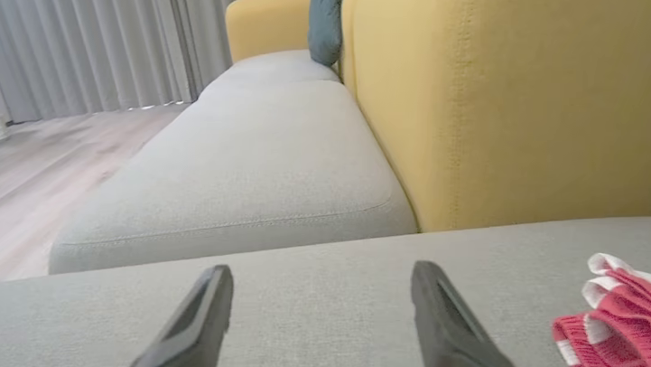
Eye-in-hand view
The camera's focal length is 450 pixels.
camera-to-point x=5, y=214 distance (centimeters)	176.8
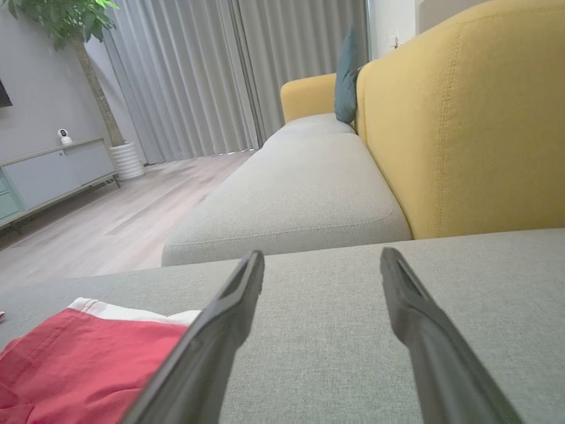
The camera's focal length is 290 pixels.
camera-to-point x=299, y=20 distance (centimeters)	332.4
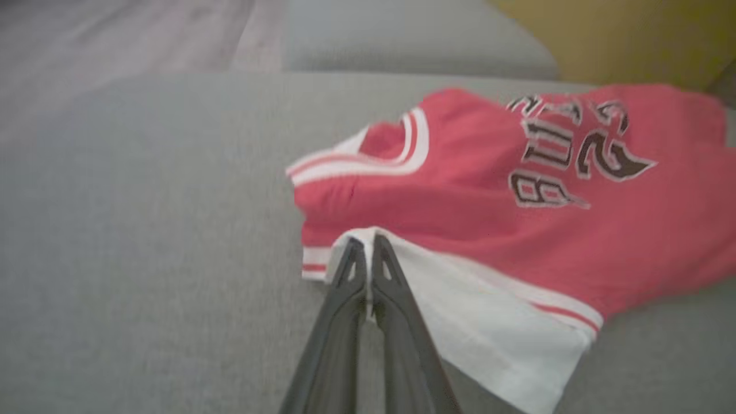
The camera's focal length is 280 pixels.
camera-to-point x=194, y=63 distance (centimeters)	107.0
